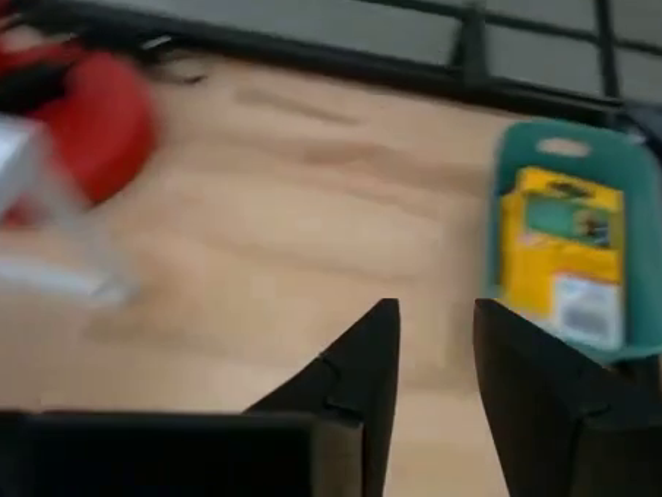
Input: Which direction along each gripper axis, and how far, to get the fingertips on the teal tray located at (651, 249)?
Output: The TCP reaches the teal tray located at (651, 249) after a tool-frame translation of 14.6 cm right, 5.3 cm down and 17.0 cm forward.
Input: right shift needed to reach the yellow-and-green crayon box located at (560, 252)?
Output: yes
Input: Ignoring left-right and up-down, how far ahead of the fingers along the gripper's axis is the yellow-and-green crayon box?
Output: Approx. 17.8 cm.
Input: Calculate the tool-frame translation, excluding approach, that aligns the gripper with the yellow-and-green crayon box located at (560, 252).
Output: It's 9.4 cm right and 5.8 cm down in the gripper's frame.
